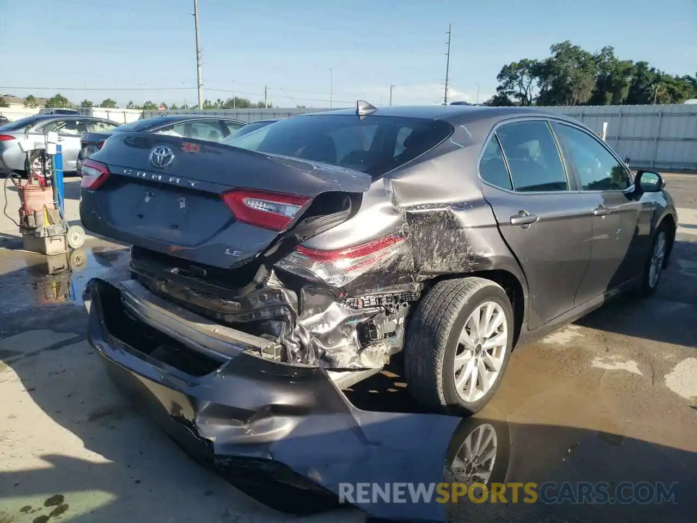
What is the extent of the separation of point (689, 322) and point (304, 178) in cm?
401

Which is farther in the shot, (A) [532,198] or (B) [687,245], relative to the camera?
(B) [687,245]

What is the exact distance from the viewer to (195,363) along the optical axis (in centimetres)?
258

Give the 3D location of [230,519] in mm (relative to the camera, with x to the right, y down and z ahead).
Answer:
(-481, 1052, 2238)

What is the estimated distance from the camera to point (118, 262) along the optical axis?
614 cm

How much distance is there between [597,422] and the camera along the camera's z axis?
307cm

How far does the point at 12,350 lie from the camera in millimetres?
3764

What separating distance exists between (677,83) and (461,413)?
4815 centimetres

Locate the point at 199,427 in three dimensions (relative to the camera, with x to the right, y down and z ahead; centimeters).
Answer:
(-59, 65, 216)

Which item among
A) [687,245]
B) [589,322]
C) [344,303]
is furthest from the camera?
[687,245]

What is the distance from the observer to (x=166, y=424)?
2385 millimetres

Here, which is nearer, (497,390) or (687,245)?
(497,390)

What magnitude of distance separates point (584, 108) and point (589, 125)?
0.72m

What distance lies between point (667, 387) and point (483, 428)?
1456 mm

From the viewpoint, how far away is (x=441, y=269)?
8.95 ft

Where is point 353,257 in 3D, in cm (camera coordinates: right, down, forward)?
(2, -2, 233)

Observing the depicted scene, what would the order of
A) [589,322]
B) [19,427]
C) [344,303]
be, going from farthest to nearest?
[589,322]
[19,427]
[344,303]

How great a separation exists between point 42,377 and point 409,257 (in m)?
2.44

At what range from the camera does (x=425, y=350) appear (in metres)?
2.68

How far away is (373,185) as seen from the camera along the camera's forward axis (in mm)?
2488

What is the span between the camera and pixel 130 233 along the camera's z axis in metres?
2.61

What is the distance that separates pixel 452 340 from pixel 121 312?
1790 mm

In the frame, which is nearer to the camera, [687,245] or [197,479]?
[197,479]
